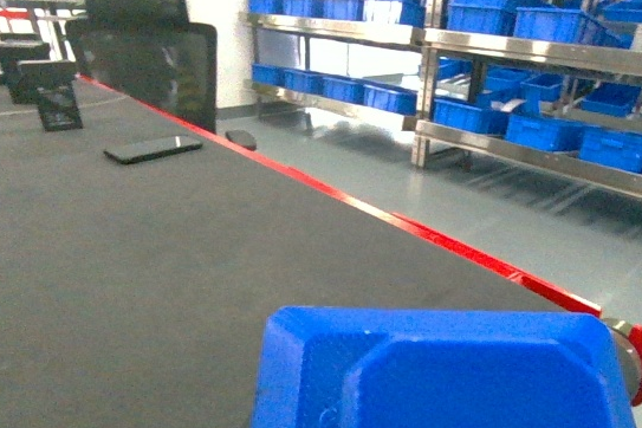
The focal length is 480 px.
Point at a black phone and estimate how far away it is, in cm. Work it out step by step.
Location: (154, 148)
Opposite edges: (109, 158), (199, 140)
Apparent size = sqrt((199 - 109)**2 + (158 - 140)**2) = 92 px
True size ~ 17.2 cm
Depth = focal length * true size / apparent size = 480 * 17.2 / 92 = 89.7 cm
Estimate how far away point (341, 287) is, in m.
0.528
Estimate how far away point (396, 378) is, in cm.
6.0
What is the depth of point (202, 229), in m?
0.637
